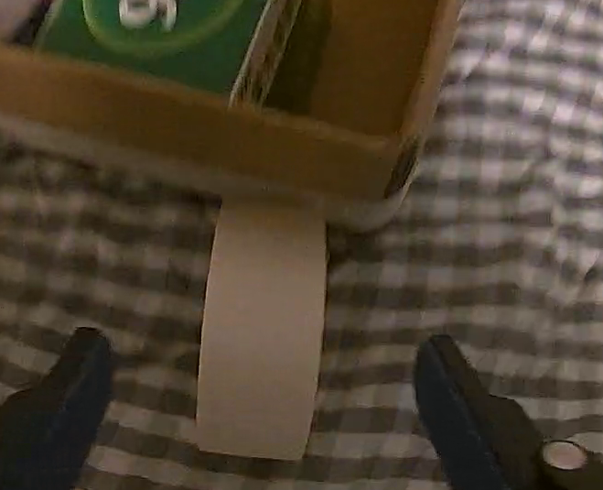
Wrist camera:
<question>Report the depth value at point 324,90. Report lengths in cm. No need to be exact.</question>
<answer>23cm</answer>
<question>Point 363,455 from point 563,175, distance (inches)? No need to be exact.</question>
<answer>5in</answer>
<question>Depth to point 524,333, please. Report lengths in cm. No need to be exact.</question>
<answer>20cm</answer>
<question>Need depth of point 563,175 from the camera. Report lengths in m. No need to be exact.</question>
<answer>0.22m</answer>
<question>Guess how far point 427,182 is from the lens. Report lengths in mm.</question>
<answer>222mm</answer>
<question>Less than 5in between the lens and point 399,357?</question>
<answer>no</answer>
